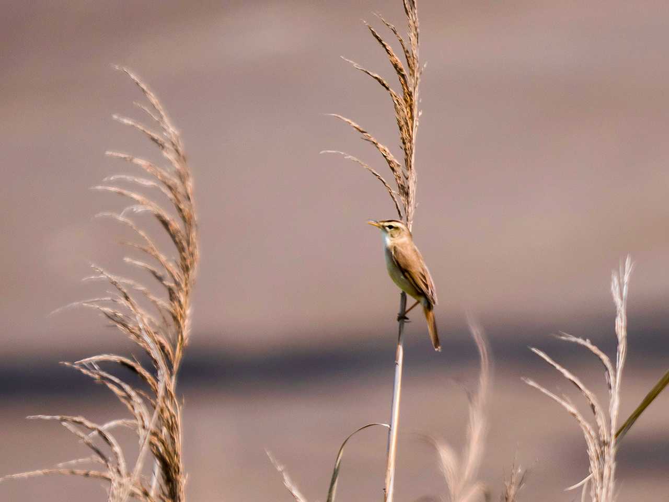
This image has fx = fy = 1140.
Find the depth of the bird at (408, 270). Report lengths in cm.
That's 96.7 centimeters.
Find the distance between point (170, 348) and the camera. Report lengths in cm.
It's about 75.1 centimeters away.
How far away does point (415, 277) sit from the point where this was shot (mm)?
Its depth is about 966 millimeters.
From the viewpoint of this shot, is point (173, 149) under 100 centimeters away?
Yes
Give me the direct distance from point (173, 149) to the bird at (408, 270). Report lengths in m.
Just about 0.272 meters.
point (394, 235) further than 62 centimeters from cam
Yes
